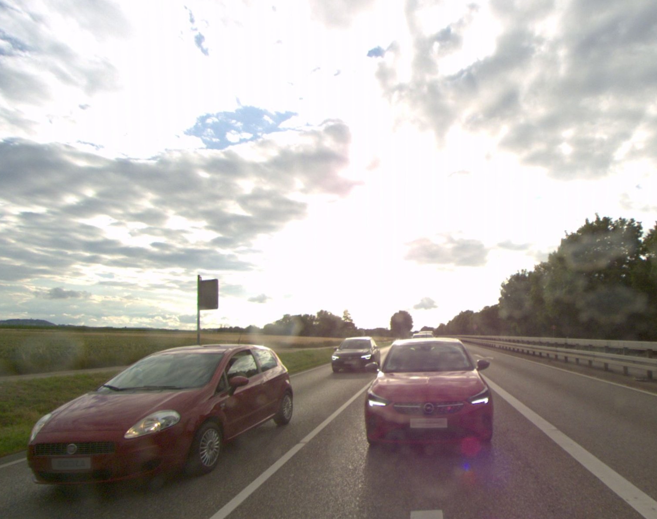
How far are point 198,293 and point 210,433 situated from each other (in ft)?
33.7

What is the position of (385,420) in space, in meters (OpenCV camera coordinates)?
(0.66, 1.89, 4.46)

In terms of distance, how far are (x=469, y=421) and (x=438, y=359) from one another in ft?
5.90

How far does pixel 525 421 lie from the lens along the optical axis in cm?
619

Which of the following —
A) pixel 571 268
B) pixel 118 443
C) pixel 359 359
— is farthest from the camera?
pixel 571 268

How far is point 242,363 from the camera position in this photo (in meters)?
6.42

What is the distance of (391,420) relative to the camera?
4.45 metres

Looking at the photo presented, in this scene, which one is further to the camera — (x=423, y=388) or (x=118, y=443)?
(x=423, y=388)

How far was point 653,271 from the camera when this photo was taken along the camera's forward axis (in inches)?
897

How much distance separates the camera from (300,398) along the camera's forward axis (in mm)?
10622

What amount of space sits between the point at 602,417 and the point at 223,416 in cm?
633

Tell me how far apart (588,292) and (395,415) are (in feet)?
127

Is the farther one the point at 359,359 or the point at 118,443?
the point at 359,359

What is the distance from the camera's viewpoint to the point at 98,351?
72.2 feet

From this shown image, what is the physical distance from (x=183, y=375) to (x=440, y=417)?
407cm

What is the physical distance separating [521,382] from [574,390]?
2.27m

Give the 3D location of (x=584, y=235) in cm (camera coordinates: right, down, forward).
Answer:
(2631, -292, 3745)

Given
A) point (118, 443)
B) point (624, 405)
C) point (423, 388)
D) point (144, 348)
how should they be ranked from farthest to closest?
point (144, 348)
point (624, 405)
point (423, 388)
point (118, 443)

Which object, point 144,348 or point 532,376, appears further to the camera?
point 144,348

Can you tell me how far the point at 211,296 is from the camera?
14.5 m

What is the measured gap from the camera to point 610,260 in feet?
111

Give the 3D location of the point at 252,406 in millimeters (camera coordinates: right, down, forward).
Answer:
(-1065, 2119, 5844)

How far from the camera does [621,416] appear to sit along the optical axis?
586cm
